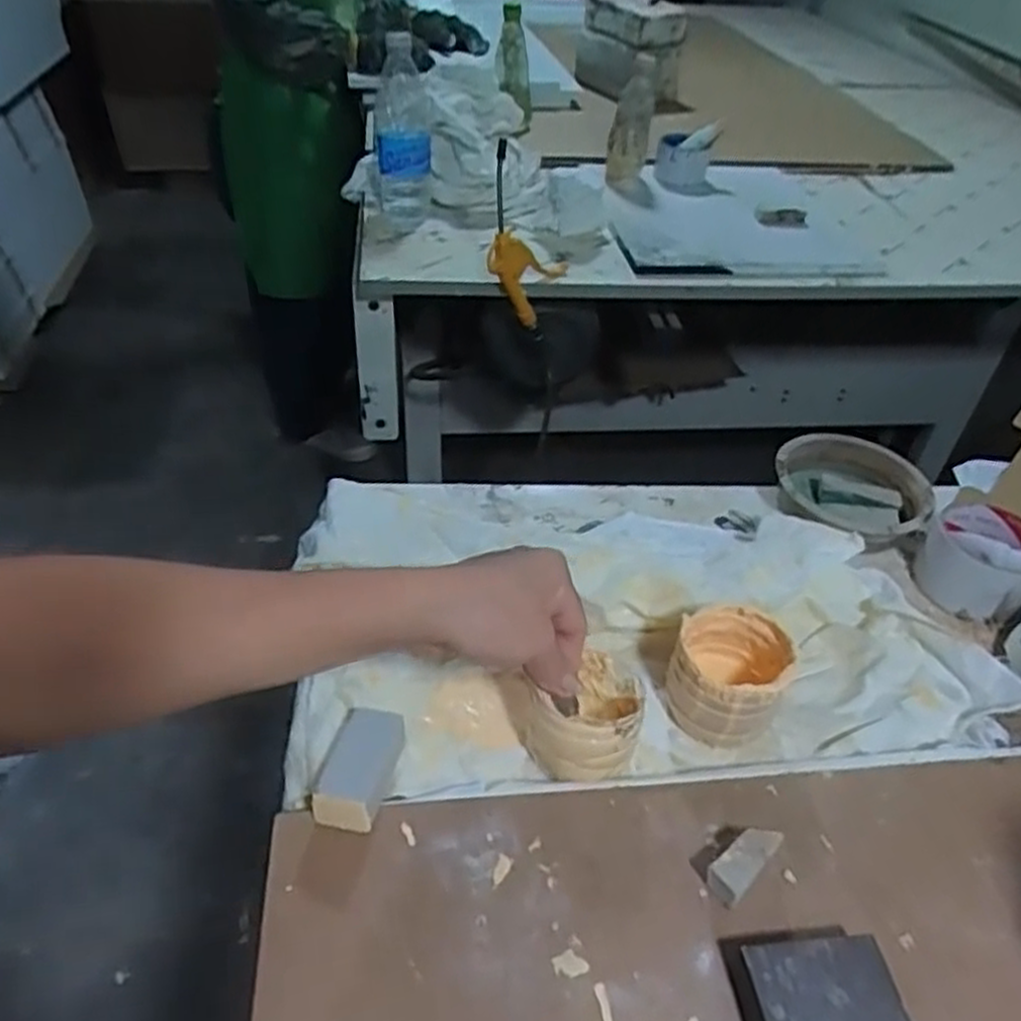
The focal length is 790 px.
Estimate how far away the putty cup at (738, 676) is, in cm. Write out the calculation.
Edges: (729, 604), (729, 747)
Actual span: about 9.1 cm
Apparent span = 747 - 604 = 143 px
Distance = focal length * actual span / apparent span = 790 * 9.1 / 143 = 50.3 cm
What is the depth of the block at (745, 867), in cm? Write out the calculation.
Edges: (780, 831), (722, 902)
Actual span: about 4.9 cm
Apparent span = sqrt((780 - 722)^2 + (902 - 831)^2) = 92 px
Distance = focal length * actual span / apparent span = 790 * 4.9 / 92 = 42.1 cm
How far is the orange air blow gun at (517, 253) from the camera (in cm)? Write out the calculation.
Edges: (500, 138), (539, 338)
Actual span: about 23.9 cm
Apparent span = sqrt((539 - 500)^2 + (338 - 138)^2) = 204 px
Distance = focal length * actual span / apparent span = 790 * 23.9 / 204 = 92.6 cm
